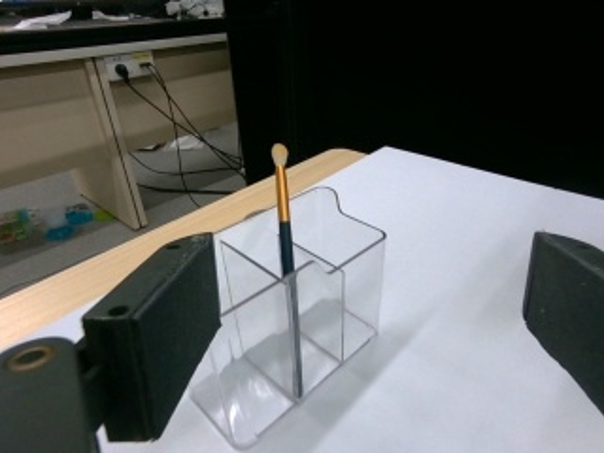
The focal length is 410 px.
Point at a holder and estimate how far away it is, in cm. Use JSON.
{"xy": [270, 357], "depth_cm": 21.8}
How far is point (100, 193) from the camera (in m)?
1.766
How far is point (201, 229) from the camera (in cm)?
47.3
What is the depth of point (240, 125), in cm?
145.2
